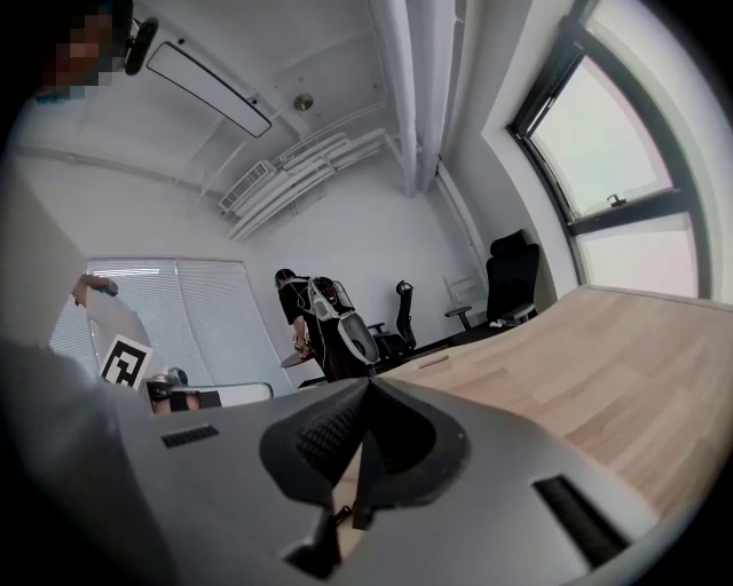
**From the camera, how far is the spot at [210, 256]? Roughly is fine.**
The camera is 1.82 metres from the spot at [210, 256].

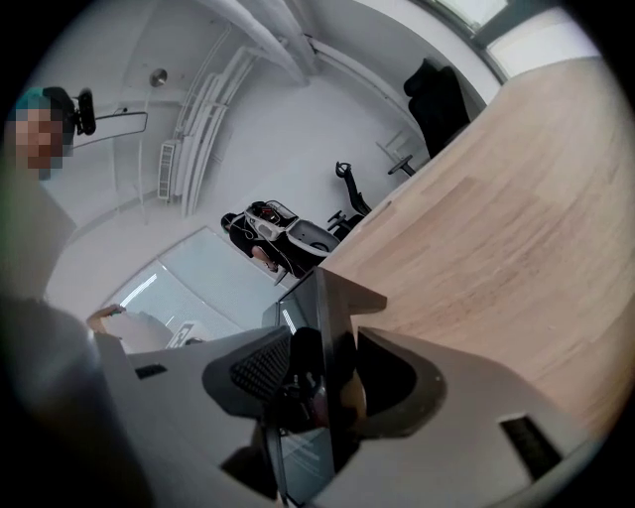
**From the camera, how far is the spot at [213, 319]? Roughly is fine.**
The camera is 1.64 metres from the spot at [213, 319].

